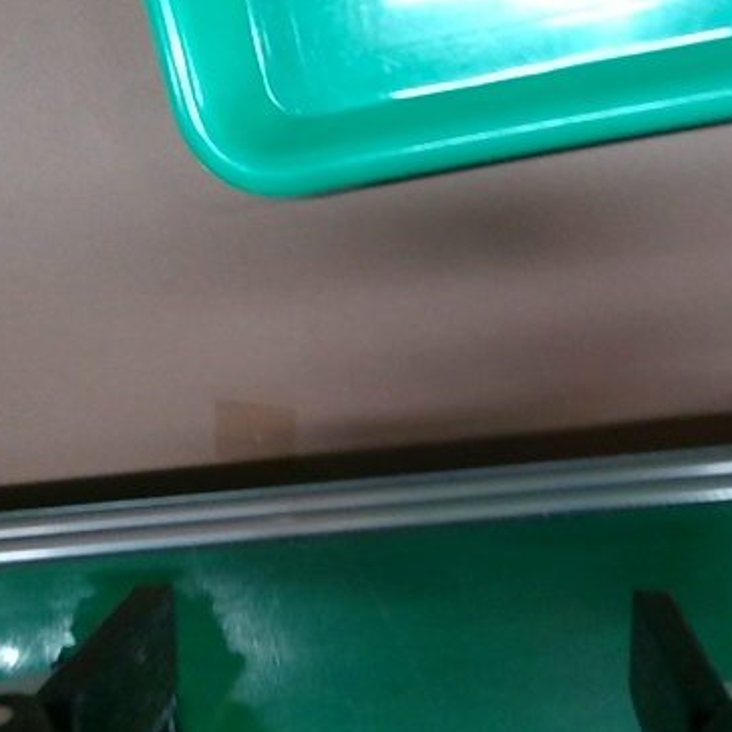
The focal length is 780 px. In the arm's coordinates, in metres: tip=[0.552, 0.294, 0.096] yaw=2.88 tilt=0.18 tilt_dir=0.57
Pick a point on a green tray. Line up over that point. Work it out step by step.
Green tray: pixel (618, 23)
Spot straight below the gripper: (433, 529)
Gap right in the image ≈ 0.048 m
Gap up in the image ≈ 0.128 m
Image right, in the arm's axes = (cos(yaw), sin(yaw)) = (cos(2.88), sin(2.88)) = (-0.966, 0.259)
Image up, in the arm's axes = (-sin(yaw), cos(yaw)) = (-0.259, -0.966)
Move = gap right · image right + gap up · image up = 0.048 · (-0.966, 0.259) + 0.128 · (-0.259, -0.966) = (-0.080, -0.111) m
Target = tip + move = (0.552, 0.294) + (-0.080, -0.111) = (0.472, 0.183) m
Distance to move = √((-0.080)² + (-0.111)²) = 0.137 m
Lined up to begin with (within 0.02 m)? 0.137 ≥ 0.02, so no
